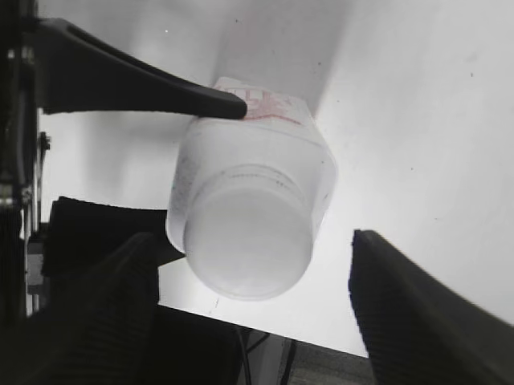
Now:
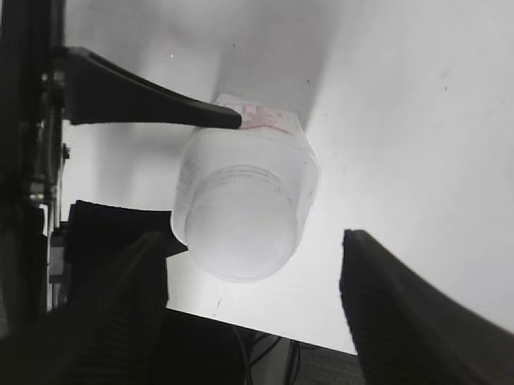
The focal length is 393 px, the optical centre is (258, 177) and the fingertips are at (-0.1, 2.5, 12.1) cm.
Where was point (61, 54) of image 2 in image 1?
[31, 27]
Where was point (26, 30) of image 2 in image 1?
out of view
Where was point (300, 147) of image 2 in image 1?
[316, 143]
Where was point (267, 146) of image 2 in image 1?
[277, 143]
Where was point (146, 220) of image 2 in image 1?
[137, 220]
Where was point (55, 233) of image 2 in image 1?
[32, 238]
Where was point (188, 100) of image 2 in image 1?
[185, 84]
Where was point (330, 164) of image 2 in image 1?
[340, 157]
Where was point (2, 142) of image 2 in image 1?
out of view
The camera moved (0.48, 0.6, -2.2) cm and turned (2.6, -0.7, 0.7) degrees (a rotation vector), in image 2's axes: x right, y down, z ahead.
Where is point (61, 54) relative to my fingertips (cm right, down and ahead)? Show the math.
Same point in image 1: (31, 27)
Lens distortion: small
With the camera's turn undone = (31, 27) rotated by (-2.6, 0.7, -0.7) degrees = (39, 51)
Disparity in x = 39 - 61 = -22 px
Pixels from centre = 39 - 258 = -219 px
Depth = (focal length * move right - pixels from centre * move ahead) / disparity = (393 * 0.48 - (-219) * (-2.2)) / (-22) = (188.64 - 481.8) / (-22) = -293.16 / (-22) = 13.3 cm
Right of the camera = (x - centre x) * depth / focal length = (61 - 258) * 13.3 / 393 = -6.7 cm
Down from the camera = (y - centre y) * depth / focal length = (54 - 177) * 13.3 / 393 = -4.2 cm
From the fingertips = (right, down, depth) - fingertips = (-6.7, -4.2, 13.3) - (-0.1, 2.5, 12.1) = (-6.6, -6.7, 1.2) cm
Between the fingers? no
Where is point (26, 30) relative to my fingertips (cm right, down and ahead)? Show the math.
Same point in image 1: out of view, so can't triangulate
Depth by eye ≈ 13.1 cm
Right of the camera = (x - centre x) * depth / focal length = (26 - 258) * 13.1 / 393 = -7.7 cm
Down from the camera = (y - centre y) * depth / focal length = (30 - 177) * 13.1 / 393 = -4.9 cm
From the fingertips = (right, down, depth) - fingertips = (-7.7, -4.9, 13.1) - (-0.1, 2.5, 12.1) = (-7.6, -7.4, 1.0) cm
Between the fingers? no
